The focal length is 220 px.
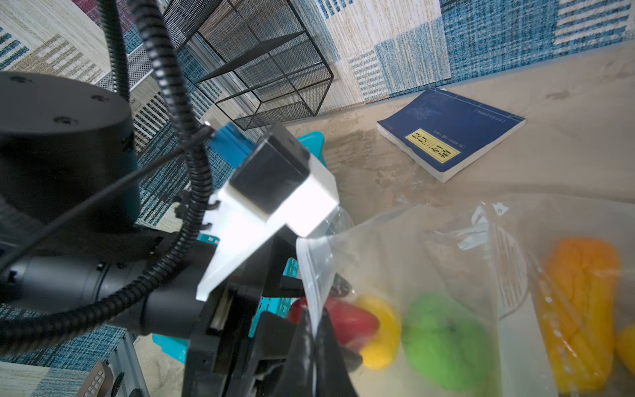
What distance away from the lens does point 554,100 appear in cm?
30.3

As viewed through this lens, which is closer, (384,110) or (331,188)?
(331,188)

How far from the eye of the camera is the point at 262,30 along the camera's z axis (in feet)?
1.835

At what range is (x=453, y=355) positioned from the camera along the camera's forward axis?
0.175m

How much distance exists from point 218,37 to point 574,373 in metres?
0.851

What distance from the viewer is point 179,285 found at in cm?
12.7

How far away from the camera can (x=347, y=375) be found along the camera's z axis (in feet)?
0.203

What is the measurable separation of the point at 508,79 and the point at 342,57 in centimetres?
32.3

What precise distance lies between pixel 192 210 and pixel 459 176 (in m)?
0.340

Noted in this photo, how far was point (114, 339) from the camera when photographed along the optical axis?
606 mm

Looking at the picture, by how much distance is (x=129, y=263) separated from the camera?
4.95 inches

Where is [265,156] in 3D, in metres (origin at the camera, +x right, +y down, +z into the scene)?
(-0.021, -0.015, 0.094)

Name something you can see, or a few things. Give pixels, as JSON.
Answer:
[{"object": "zip-top bag", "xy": [429, 247]}, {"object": "zipper", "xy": [314, 272]}]

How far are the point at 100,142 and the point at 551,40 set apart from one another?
22.21 inches

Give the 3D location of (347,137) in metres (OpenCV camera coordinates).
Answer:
(0.078, -0.128, 0.528)

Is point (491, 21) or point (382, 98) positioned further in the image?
point (382, 98)

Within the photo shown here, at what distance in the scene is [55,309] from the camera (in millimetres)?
117
